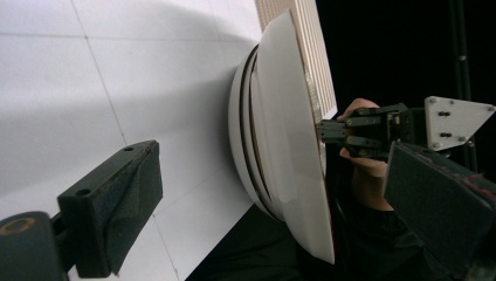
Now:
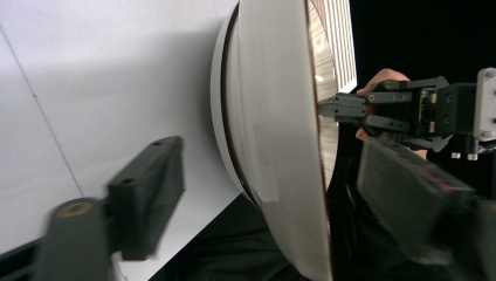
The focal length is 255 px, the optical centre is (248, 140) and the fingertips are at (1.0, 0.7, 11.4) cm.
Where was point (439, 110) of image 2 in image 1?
[402, 129]
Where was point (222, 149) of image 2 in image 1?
[240, 166]
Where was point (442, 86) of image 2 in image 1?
[403, 110]
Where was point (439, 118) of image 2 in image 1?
[403, 136]
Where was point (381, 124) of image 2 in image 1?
[359, 143]
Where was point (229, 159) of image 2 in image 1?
[246, 173]
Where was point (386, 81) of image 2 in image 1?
[360, 108]
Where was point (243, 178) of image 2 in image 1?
[259, 187]
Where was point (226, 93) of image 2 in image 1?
[245, 118]
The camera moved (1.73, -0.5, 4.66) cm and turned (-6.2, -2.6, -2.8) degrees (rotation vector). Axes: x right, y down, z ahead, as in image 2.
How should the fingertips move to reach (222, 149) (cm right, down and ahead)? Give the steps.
In image 1: (240, 166)
Lens distortion: small
Corrected for the turn = (240, 166) rotated by (6.2, 2.6, 2.8) degrees = (251, 138)
Parallax in x = 251 - 222 = 29 px
Pixels from centre = 251 - 248 = 3 px
Depth = (focal length * move right - pixels from centre * move ahead) / parallax = (255 * 1.73 - 3 * 4.66) / 29 = (441.15 - 13.98) / 29 = 427.17 / 29 = 14.7 cm
Right of the camera = (x - centre x) * depth / focal length = (222 - 248) * 14.7 / 255 = -1.5 cm
Down from the camera = (y - centre y) * depth / focal length = (149 - 140) * 14.7 / 255 = 0.5 cm
Offset = (right, down, depth) - fingertips = (-1.5, 0.5, 14.7) - (1.0, 0.7, 11.4) = (-2.5, -0.2, 3.3) cm
Between the fingers? no
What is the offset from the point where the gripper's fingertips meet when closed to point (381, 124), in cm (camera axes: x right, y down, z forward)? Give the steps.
In image 1: (359, 143)
Lens distortion: small
Corrected for the turn = (359, 143) rotated by (6.2, 2.6, 2.8) degrees = (374, 121)
Parallax in x = 374 - 381 = -7 px, too small to triangulate
Estimated depth: about 23.8 cm
Right of the camera: about 12.6 cm
Down from the camera: about -1.5 cm
Offset = (right, down, depth) - fingertips = (12.6, -1.5, 23.8) - (1.0, 0.7, 11.4) = (11.6, -2.2, 12.4) cm
Between the fingers? no
